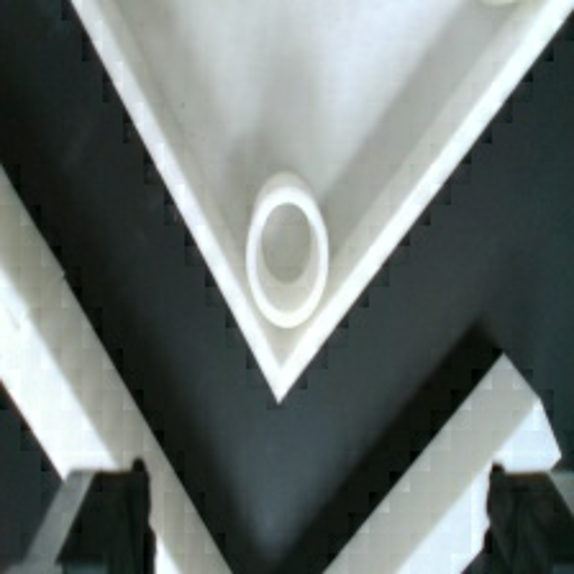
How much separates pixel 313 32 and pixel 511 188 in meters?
0.100

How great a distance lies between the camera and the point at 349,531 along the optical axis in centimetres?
21.4

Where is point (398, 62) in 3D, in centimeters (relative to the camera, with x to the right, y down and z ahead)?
(4.7, -5.4, 17.7)

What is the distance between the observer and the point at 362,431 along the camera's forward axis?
20.5 cm

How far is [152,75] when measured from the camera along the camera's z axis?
0.170 meters

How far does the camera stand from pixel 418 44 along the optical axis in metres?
0.177

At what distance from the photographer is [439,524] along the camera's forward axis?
184mm

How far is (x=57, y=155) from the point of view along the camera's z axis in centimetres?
17.5

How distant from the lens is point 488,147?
18.5 centimetres

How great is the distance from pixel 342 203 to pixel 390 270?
3.0cm

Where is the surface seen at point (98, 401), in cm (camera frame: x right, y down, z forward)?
(-8.3, 2.9, 17.6)

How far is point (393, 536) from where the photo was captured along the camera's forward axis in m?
0.197

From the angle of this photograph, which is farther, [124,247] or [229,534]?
[229,534]

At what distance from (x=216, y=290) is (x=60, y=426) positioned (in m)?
0.072

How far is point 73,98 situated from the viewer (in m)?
0.172

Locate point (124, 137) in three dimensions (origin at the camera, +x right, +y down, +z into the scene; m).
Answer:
(-0.072, -0.035, 0.176)

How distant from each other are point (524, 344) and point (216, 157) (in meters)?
0.158

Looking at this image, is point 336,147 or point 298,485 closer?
point 336,147

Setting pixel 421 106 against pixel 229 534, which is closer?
pixel 421 106

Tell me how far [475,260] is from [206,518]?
0.151m

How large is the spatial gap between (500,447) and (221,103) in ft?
0.494
